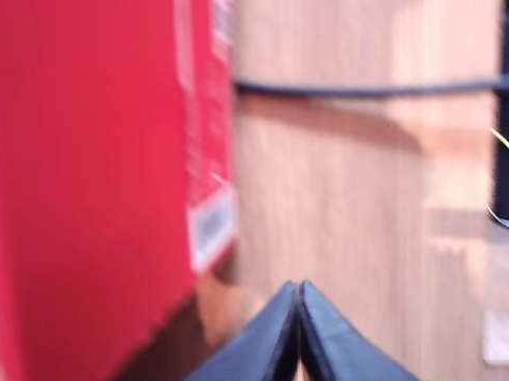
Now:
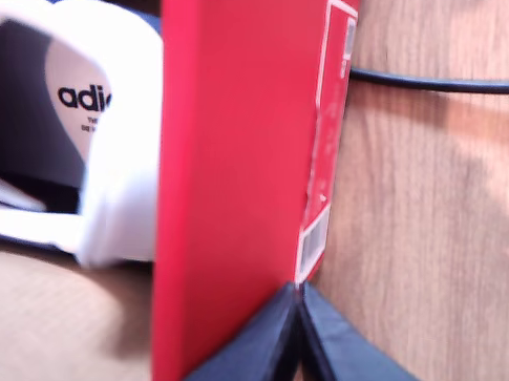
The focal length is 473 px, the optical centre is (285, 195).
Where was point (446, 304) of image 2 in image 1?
hidden
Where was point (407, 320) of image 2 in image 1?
hidden
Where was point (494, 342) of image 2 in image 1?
hidden
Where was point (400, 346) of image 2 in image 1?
hidden
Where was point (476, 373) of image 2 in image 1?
hidden
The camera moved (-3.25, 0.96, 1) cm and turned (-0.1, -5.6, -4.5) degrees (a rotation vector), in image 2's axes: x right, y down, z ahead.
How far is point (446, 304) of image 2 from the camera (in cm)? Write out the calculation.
Same point in image 1: hidden, so can't triangulate
Depth: about 18.3 cm
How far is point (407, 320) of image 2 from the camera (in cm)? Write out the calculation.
Same point in image 1: hidden, so can't triangulate
Depth: about 19.0 cm
